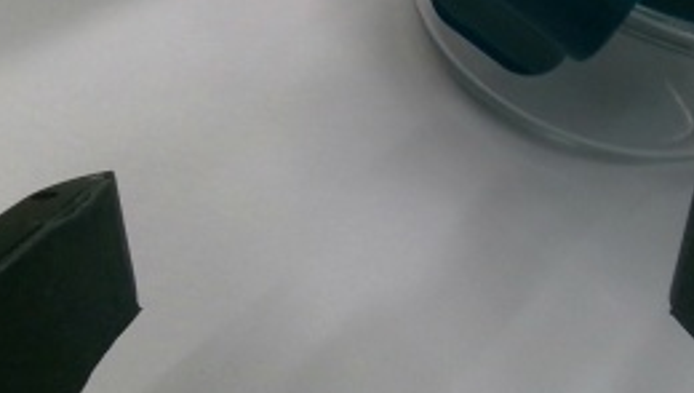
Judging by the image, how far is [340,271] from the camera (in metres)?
0.136

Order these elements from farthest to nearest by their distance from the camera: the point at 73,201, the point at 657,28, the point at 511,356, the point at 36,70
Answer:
the point at 36,70, the point at 511,356, the point at 657,28, the point at 73,201

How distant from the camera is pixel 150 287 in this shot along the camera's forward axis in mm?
128

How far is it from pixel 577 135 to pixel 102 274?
135 mm

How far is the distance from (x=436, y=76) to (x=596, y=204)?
0.195 feet

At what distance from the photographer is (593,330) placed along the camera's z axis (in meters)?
0.134

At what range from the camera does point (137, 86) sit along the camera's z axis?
16.0cm

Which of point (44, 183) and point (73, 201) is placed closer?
point (73, 201)

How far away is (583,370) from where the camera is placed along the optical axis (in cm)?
12.8

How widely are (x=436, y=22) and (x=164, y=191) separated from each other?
0.331 ft

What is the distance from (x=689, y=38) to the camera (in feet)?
0.350

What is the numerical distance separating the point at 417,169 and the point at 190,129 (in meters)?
0.061

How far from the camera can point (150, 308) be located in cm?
12.5

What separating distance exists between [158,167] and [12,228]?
0.246 feet

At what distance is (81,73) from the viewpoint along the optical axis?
0.161 meters

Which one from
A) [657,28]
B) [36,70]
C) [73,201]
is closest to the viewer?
[73,201]

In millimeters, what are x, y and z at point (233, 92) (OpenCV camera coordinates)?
(-32, -29, 163)

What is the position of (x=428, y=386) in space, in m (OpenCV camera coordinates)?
(0.018, 0.041, 0.123)

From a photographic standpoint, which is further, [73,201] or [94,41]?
[94,41]

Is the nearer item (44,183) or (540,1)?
(540,1)

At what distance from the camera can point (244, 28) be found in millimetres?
178

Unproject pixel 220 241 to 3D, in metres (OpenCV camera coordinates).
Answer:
(-0.030, 0.011, 0.136)
